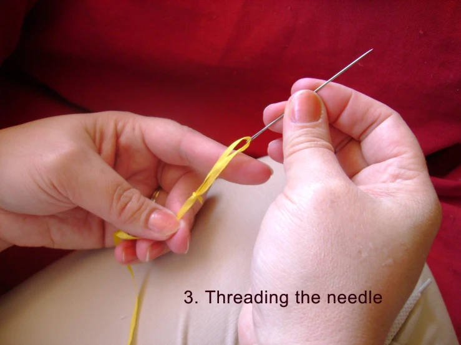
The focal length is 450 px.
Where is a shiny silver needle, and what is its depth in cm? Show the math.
Position in the image: (315, 90)
Edge pixels: (246, 141), (372, 49)
Apparent span = sqrt((372 - 246)^2 + (141 - 49)^2) = 156 px
True span: about 6.8 cm
Distance from the camera = focal length * true span / apparent span = 450 * 6.8 / 156 = 19.6 cm
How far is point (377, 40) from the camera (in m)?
0.232
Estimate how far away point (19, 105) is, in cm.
25.7
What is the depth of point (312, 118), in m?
0.192
